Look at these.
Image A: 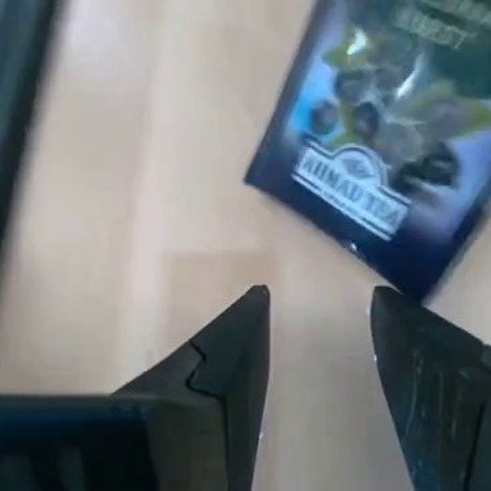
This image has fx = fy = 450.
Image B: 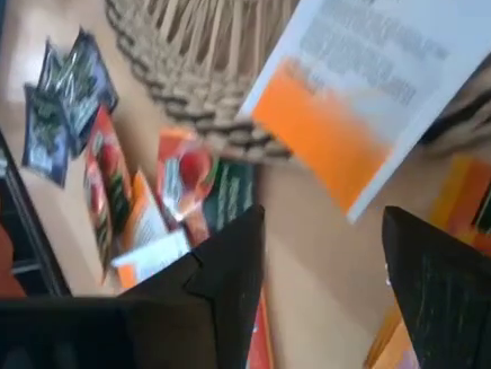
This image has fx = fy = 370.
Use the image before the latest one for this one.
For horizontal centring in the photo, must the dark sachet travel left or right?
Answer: left
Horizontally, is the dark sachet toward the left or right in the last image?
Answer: left
